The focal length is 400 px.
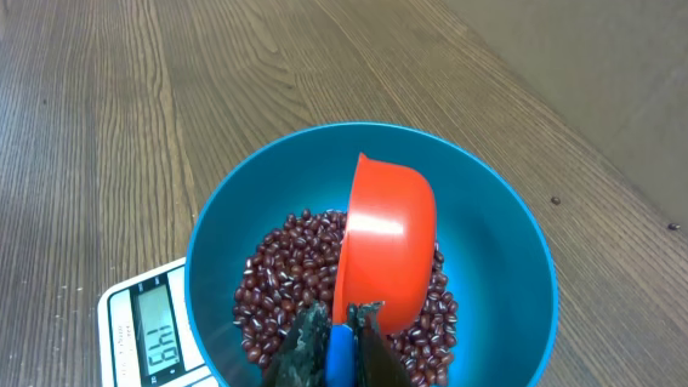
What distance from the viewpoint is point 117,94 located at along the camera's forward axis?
39.1cm

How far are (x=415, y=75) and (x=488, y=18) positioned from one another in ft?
0.436

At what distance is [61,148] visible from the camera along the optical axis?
0.343m

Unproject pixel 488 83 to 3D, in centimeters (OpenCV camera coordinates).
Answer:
(16.3, -12.5, 43.9)

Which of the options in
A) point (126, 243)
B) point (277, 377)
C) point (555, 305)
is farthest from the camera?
point (126, 243)

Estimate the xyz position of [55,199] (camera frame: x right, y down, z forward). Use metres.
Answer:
(-0.227, 0.005, 0.310)

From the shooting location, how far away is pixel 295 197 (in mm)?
249

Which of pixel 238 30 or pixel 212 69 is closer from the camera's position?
pixel 212 69

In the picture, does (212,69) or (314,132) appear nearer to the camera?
(314,132)

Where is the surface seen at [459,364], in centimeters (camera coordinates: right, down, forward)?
(6.0, 8.9, 20.5)

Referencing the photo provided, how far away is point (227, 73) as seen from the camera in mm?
422

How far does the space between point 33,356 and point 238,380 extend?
0.169m

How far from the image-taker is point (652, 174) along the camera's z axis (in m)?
0.337

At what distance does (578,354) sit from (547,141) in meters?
0.209

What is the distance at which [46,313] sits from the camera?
256mm

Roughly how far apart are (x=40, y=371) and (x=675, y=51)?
490 mm

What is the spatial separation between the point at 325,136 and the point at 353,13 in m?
0.352

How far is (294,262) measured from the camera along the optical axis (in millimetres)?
224

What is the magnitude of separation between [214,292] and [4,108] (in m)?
0.340

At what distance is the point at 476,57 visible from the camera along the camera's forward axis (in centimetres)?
47.0

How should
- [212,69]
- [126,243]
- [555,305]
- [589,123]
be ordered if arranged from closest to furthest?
1. [555,305]
2. [126,243]
3. [589,123]
4. [212,69]

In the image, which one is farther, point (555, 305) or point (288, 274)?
point (288, 274)

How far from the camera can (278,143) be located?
22.0 centimetres
